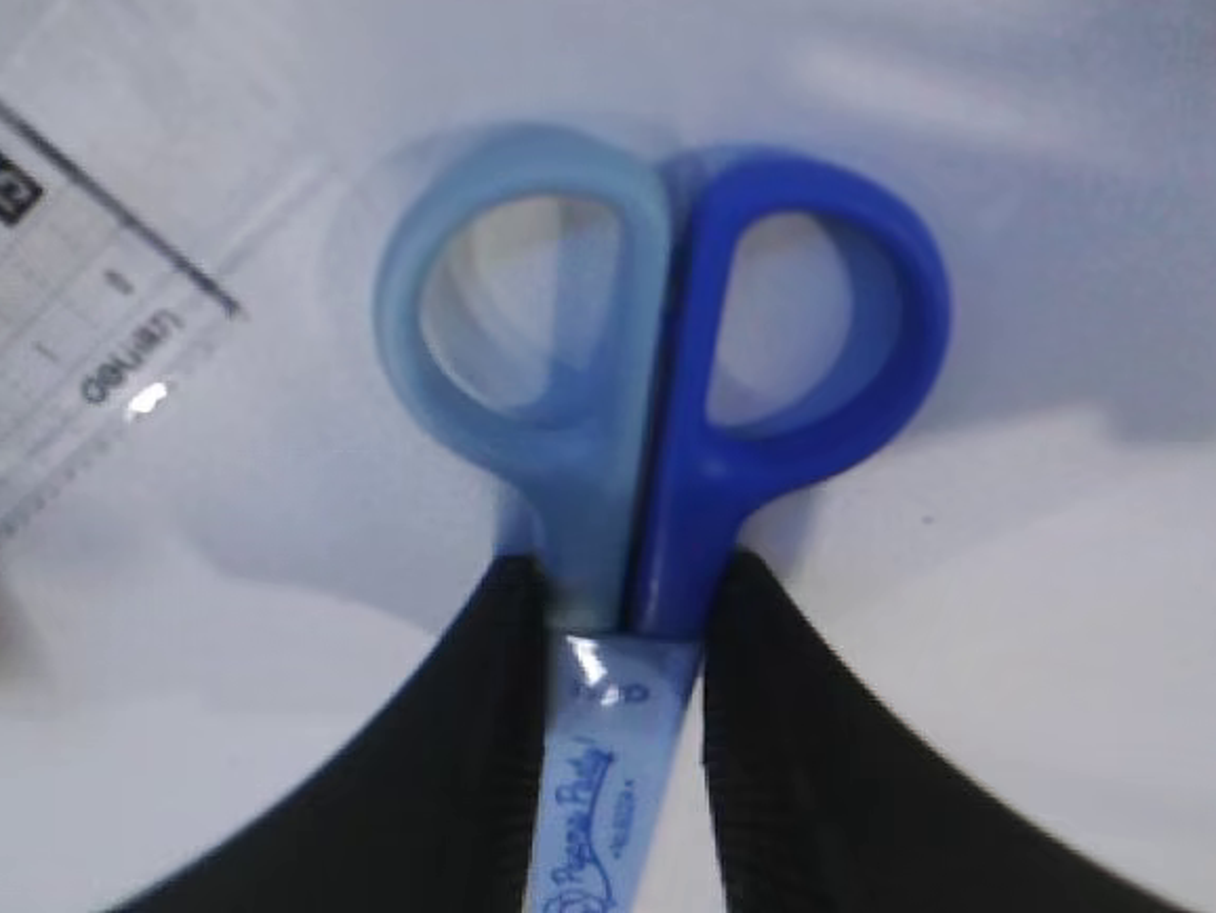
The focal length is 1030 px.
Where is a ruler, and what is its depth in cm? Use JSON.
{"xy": [80, 312], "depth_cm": 8.4}
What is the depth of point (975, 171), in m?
0.09
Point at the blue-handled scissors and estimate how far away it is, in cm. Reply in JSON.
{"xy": [632, 560], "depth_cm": 11.0}
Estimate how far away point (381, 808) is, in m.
0.07
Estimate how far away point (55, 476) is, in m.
0.09
